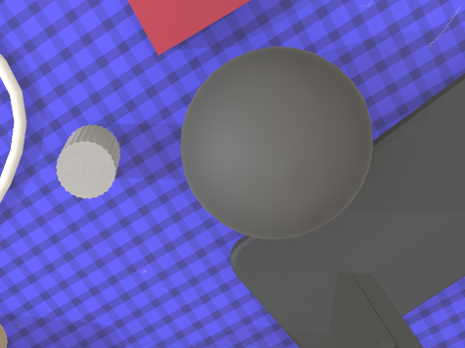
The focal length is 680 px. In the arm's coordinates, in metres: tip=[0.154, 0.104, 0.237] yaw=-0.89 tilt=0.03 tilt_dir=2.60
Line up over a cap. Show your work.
Cap: pixel (88, 161)
Where the gripper would land: (139, 110)
Error right in the picture ~ -0.018 m
Error up in the picture ~ -0.014 m
Picture right, in the arm's axes = (cos(yaw), sin(yaw)) = (cos(-0.89), sin(-0.89)) = (0.629, -0.777)
Picture up, in the arm's axes = (-sin(yaw), cos(yaw)) = (0.777, 0.629)
Move = error right * picture right + error up * picture up = -0.018 * (0.629, -0.777) + (-0.014) * (0.777, 0.629) = (-0.022, 0.005) m
New position = tip + move = (0.154, 0.104) + (-0.022, 0.005) = (0.132, 0.109) m
Distance to move = sqrt((-0.022)**2 + 0.005**2) = 0.023 m
Lined up already (within 0.02 m)? 0.023 >= 0.02, so no
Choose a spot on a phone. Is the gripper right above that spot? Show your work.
Phone: pixel (402, 212)
Where the gripper would land: (139, 110)
Error right in the picture ~ 0.108 m
Error up in the picture ~ -0.038 m
Picture right, in the arm's axes = (cos(yaw), sin(yaw)) = (cos(-0.89), sin(-0.89)) = (0.629, -0.777)
Picture up, in the arm's axes = (-sin(yaw), cos(yaw)) = (0.777, 0.629)
Move = error right * picture right + error up * picture up = 0.108 * (0.629, -0.777) + (-0.038) * (0.777, 0.629) = (0.038, -0.108) m
New position = tip + move = (0.154, 0.104) + (0.038, -0.108) = (0.192, -0.004) m
Distance to move = sqrt(0.038**2 + (-0.108)**2) = 0.114 m
Lined up (within 0.02 m)? 0.114 >= 0.02, so no
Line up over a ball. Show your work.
Ball: pixel (276, 143)
Where the gripper would land: (139, 110)
Error right in the picture ~ 0.044 m
Error up in the picture ~ 0.004 m
Picture right, in the arm's axes = (cos(yaw), sin(yaw)) = (cos(-0.89), sin(-0.89)) = (0.629, -0.777)
Picture up, in the arm's axes = (-sin(yaw), cos(yaw)) = (0.777, 0.629)
Move = error right * picture right + error up * picture up = 0.044 * (0.629, -0.777) + 0.004 * (0.777, 0.629) = (0.031, -0.032) m
New position = tip + move = (0.154, 0.104) + (0.031, -0.032) = (0.185, 0.072) m
Distance to move = sqrt(0.031**2 + (-0.032)**2) = 0.045 m
Lined up already (within 0.02 m)? 0.045 >= 0.02, so no
